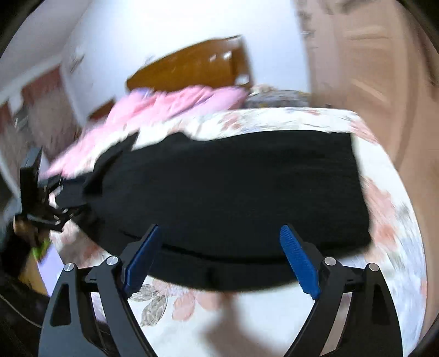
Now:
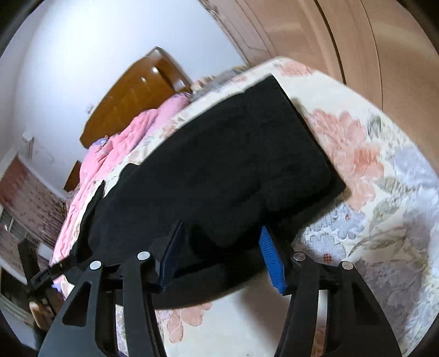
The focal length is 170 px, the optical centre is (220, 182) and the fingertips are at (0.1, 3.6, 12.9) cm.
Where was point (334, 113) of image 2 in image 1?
[380, 188]
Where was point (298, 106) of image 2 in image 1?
[357, 167]
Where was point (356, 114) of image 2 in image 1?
[394, 199]
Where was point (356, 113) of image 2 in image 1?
[395, 198]
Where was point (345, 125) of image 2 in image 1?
[384, 203]
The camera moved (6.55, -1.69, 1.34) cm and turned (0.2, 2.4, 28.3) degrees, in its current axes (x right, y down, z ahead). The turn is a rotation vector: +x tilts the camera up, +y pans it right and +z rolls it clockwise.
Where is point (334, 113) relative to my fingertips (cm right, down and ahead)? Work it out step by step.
Match in image 1: (380, 188)
Lens distortion: too large to triangulate
Depth: about 16.1 cm
Right of the camera: about 14.0 cm
Down from the camera: about -8.5 cm
Offset = (right, down, depth) - fingertips = (14.0, -8.5, 16.1) - (0.1, 3.6, 12.9) = (13.9, -12.1, 3.2) cm
Between the fingers? no
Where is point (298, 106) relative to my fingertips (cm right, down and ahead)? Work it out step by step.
Match in image 1: (357, 167)
Lens distortion: too large to triangulate
Depth: about 20.5 cm
Right of the camera: about 11.1 cm
Down from the camera: about -10.7 cm
Offset = (right, down, depth) - fingertips = (11.1, -10.7, 20.5) - (0.1, 3.6, 12.9) = (11.0, -14.3, 7.6) cm
Between the fingers? no
